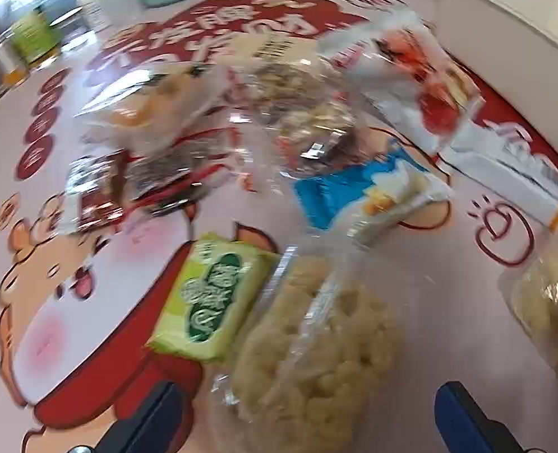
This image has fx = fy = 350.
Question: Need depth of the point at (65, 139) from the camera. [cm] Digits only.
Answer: 29.0

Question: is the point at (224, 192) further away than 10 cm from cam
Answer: yes

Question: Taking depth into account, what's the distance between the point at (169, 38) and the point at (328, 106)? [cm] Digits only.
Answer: 30.5

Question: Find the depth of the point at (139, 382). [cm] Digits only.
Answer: 15.1

